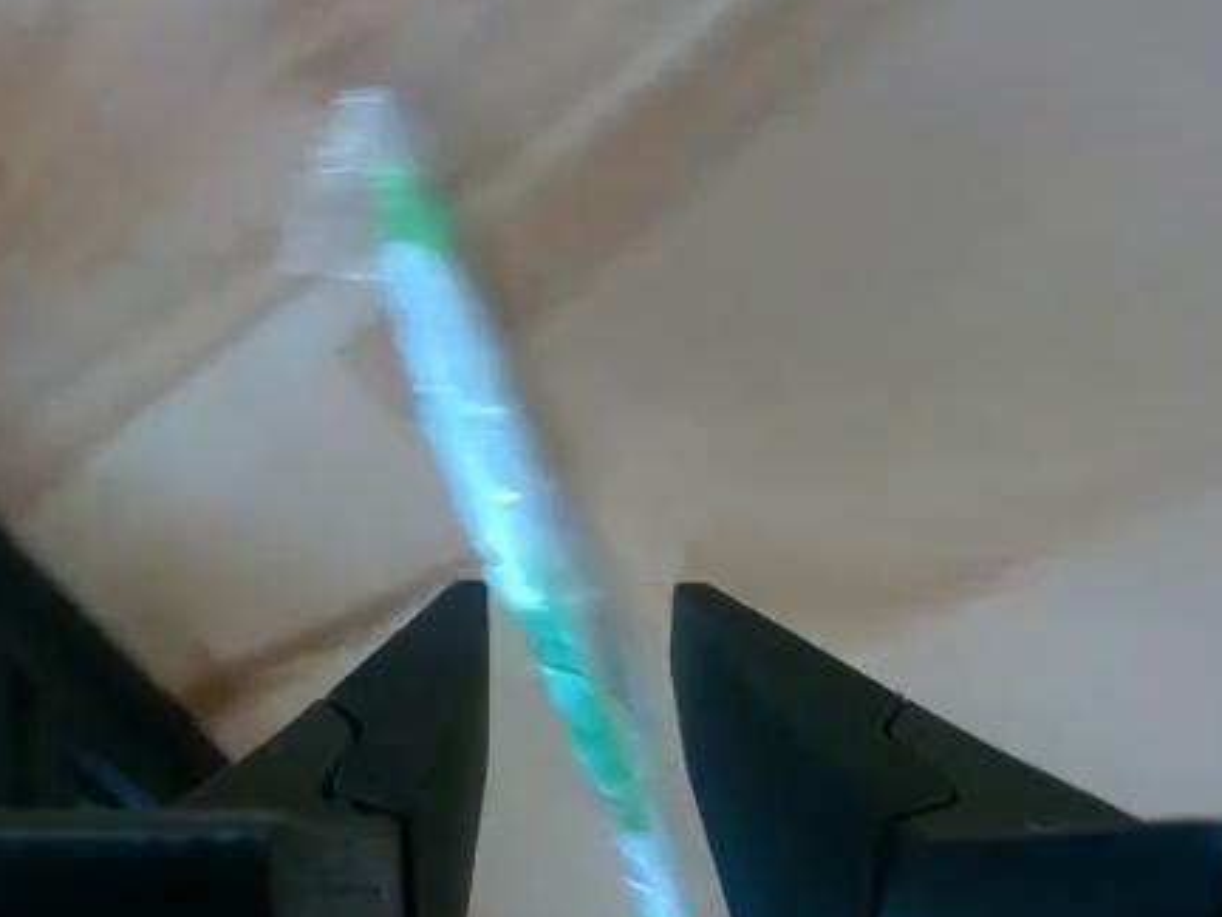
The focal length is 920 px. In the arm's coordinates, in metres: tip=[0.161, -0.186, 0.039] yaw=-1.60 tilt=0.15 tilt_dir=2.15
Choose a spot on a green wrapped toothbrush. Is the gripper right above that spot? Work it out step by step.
Green wrapped toothbrush: at (496, 491)
Where the gripper would land: (585, 472)
Offset right in the image: about -0.015 m
Offset up in the image: about -0.004 m
Image right, in the arm's axes = (cos(yaw), sin(yaw)) = (cos(-1.60), sin(-1.60)) = (-0.029, -1.000)
Image up, in the arm's axes = (-sin(yaw), cos(yaw)) = (1.000, -0.029)
Move = offset right * image right + offset up * image up = -0.015 * (-0.029, -1.000) + (-0.004) * (1.000, -0.029) = (-0.004, 0.015) m
Target = tip + move = (0.161, -0.186) + (-0.004, 0.015) = (0.157, -0.171) m
Distance to move = sqrt((-0.004)^2 + 0.015^2) = 0.016 m
Lined up (within 0.02 m)? 0.016 < 0.02, so yes
